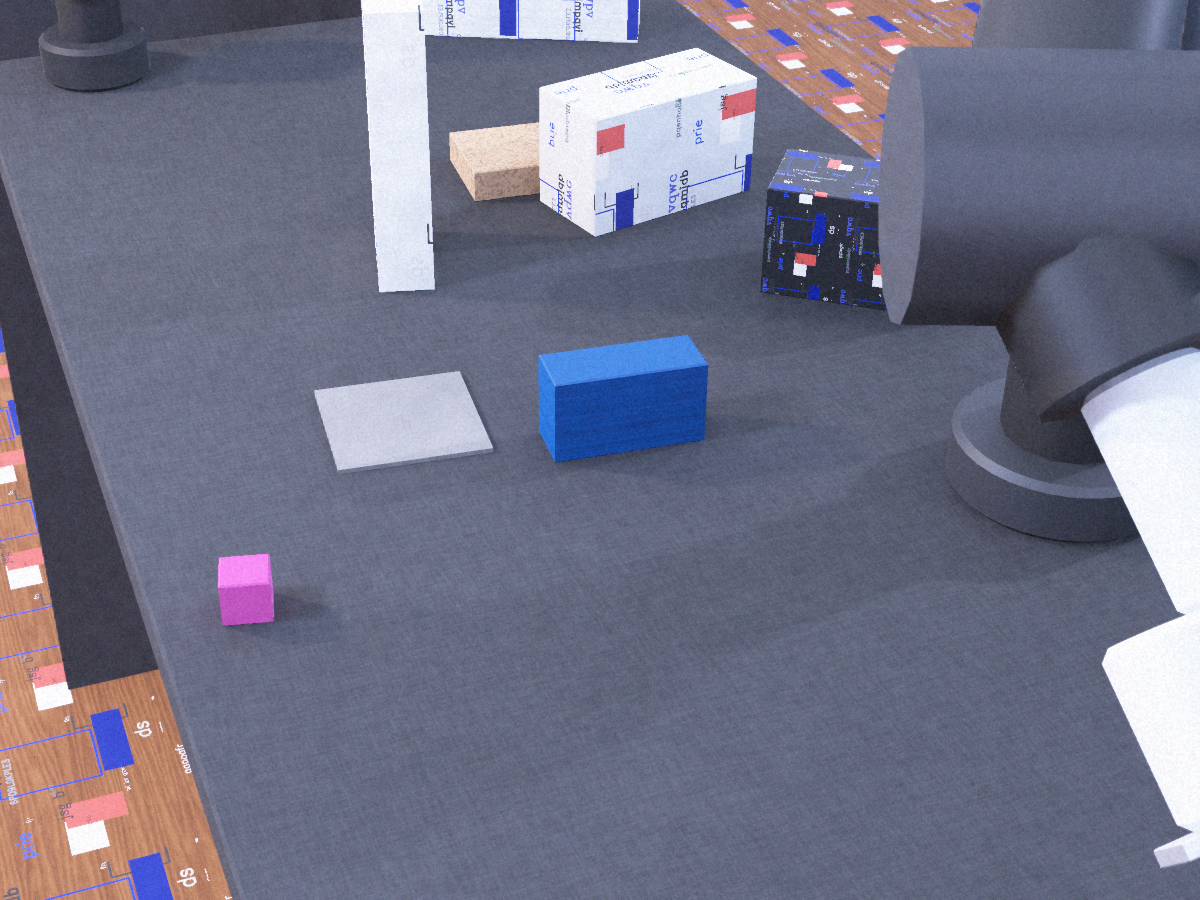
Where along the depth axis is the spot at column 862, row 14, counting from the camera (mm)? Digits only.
3725
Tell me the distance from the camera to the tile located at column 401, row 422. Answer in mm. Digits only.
1054
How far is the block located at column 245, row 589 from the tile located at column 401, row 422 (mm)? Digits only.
191
